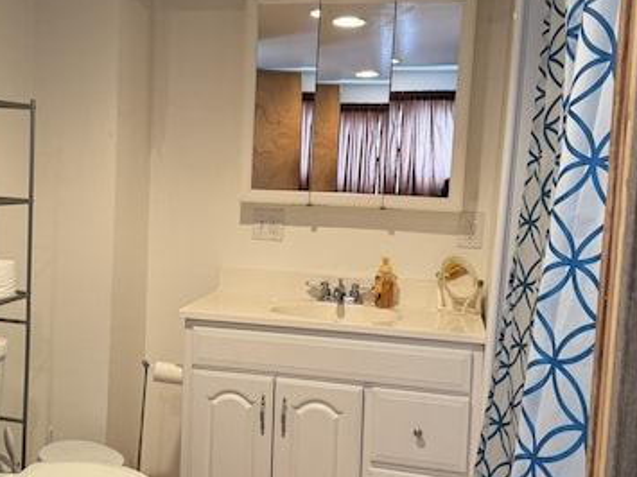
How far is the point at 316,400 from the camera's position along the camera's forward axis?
99.3 inches

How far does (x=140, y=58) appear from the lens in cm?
289

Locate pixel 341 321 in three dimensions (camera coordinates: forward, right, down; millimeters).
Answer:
(2531, 73, 281)

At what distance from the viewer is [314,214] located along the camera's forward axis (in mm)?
2983

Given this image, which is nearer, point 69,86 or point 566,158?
point 566,158

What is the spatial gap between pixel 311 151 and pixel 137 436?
1386mm

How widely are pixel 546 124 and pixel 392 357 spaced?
3.36 feet

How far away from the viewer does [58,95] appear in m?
2.72

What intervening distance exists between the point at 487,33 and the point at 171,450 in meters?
2.08

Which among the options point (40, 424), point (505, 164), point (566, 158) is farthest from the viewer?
point (40, 424)

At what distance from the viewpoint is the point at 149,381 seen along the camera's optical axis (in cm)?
308

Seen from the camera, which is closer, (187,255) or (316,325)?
(316,325)

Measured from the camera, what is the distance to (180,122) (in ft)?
9.89

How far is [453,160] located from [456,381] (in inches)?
32.6

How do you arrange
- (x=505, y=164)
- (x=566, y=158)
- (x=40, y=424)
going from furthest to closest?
(x=40, y=424), (x=505, y=164), (x=566, y=158)

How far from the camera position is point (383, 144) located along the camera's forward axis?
2.87m

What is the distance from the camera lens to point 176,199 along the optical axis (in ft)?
9.98

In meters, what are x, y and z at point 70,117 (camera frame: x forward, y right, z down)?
(2.72, -0.93, -0.46)

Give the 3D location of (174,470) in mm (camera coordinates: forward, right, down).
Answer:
(3085, -607, 978)

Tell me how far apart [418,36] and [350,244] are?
826mm

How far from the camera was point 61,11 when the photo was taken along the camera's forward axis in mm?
2689

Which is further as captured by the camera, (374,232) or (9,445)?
(374,232)

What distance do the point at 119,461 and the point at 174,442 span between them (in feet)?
1.88
